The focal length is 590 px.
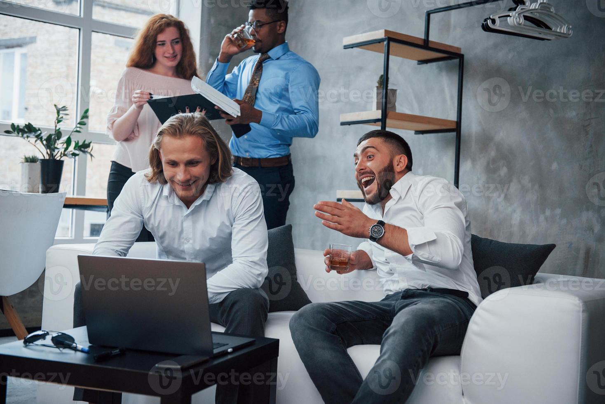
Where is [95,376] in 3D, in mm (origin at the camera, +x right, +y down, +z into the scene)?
(-420, 356, 1198)

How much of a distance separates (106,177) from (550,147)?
3069 mm

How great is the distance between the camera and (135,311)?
1.30 m

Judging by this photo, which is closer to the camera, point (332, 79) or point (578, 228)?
point (578, 228)

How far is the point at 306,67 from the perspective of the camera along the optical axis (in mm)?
2799

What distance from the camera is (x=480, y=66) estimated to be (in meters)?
3.41

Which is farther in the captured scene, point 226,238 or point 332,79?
point 332,79

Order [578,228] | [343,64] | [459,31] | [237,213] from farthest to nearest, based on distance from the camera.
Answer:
[343,64] → [459,31] → [578,228] → [237,213]

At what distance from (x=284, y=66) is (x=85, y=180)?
2.15 m

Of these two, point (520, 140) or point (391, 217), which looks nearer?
point (391, 217)

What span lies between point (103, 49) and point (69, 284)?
2658mm

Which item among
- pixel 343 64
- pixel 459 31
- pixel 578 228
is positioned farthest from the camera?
pixel 343 64

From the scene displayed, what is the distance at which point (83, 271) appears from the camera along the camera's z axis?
134 cm

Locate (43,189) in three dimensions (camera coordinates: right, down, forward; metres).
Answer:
(-1.48, -0.07, 3.37)

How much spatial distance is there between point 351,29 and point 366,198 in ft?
7.82

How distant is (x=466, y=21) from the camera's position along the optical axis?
3.49m

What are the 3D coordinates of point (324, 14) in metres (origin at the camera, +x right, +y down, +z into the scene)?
(0.16, -1.39, 4.38)

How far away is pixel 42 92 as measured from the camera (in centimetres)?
409

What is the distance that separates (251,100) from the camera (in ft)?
9.29

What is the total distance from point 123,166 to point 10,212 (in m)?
0.53

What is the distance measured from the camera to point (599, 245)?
289 cm

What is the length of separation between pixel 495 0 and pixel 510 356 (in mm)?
2110

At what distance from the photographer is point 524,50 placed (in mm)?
3227
